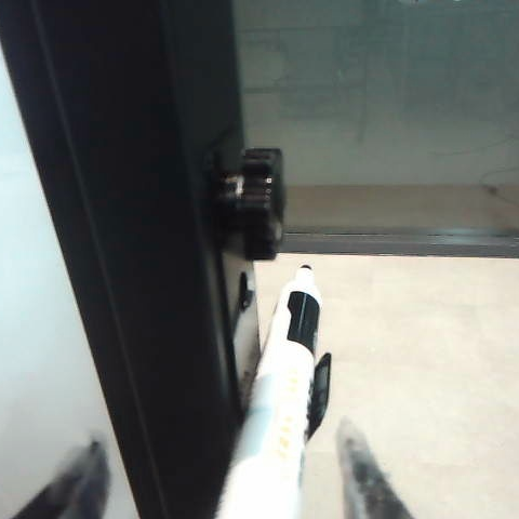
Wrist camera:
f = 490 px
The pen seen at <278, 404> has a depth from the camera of 10 centimeters.
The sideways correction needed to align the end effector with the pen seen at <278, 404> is 1 centimeter right.
